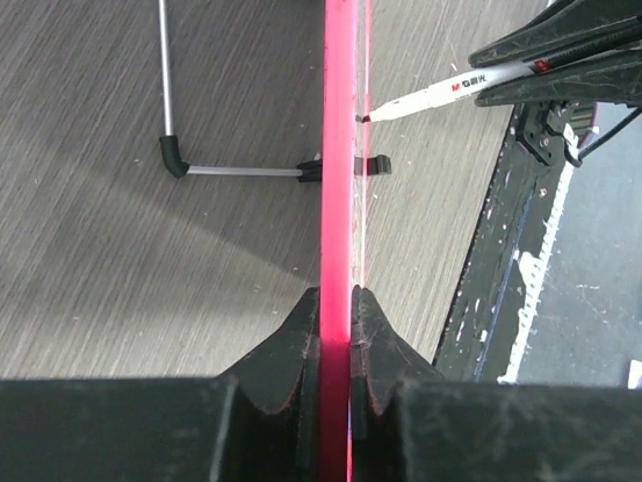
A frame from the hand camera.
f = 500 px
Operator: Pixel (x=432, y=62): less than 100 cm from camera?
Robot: Yes.
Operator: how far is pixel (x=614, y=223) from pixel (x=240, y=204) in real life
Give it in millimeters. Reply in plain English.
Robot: A straight line from pixel (x=240, y=204) to pixel (x=614, y=223) would be 551 mm long.
